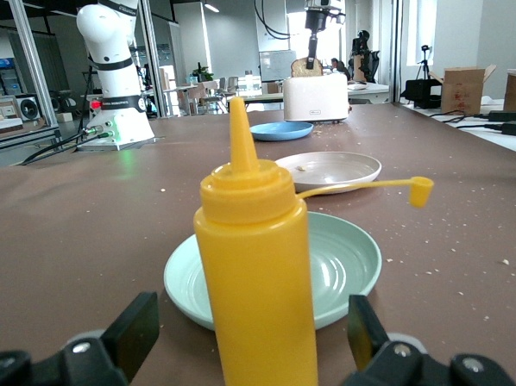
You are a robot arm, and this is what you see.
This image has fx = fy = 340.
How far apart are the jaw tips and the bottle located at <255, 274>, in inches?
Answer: 1.8 inches.
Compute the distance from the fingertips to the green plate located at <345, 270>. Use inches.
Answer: 6.6 inches.
